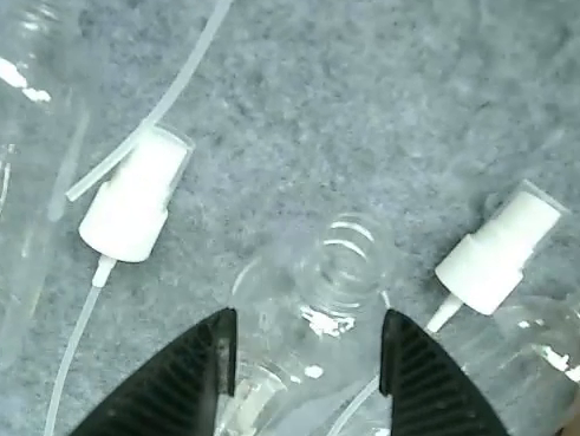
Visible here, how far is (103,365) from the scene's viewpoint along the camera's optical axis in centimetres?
20.4

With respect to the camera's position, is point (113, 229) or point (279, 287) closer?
point (113, 229)

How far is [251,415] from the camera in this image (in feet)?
0.69

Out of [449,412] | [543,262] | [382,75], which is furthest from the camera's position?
[543,262]

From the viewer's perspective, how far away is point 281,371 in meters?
0.20

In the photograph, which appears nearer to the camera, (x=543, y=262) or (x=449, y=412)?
(x=449, y=412)

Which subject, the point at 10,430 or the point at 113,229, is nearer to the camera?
the point at 113,229

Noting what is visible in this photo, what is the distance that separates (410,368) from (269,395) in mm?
104

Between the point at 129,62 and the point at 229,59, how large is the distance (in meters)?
0.03

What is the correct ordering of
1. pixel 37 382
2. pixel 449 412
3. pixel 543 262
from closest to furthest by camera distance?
pixel 449 412 < pixel 543 262 < pixel 37 382

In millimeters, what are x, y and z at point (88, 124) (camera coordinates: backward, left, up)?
(-171, 64, 29)

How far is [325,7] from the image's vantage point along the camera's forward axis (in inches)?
6.15

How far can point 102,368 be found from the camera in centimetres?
20.4

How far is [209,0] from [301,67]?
0.03m

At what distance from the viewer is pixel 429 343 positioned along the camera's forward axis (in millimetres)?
118

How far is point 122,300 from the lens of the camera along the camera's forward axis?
0.19 meters

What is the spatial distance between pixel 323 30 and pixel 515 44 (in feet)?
0.19

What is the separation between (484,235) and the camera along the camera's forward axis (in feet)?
0.55

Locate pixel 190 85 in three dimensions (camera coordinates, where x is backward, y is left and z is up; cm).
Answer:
(-16.6, 3.0, 4.1)

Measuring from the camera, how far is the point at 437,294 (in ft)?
0.62

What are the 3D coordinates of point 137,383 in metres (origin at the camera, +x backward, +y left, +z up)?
(-0.092, 0.026, -0.028)

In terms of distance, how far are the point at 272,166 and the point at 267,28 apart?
4.2 cm
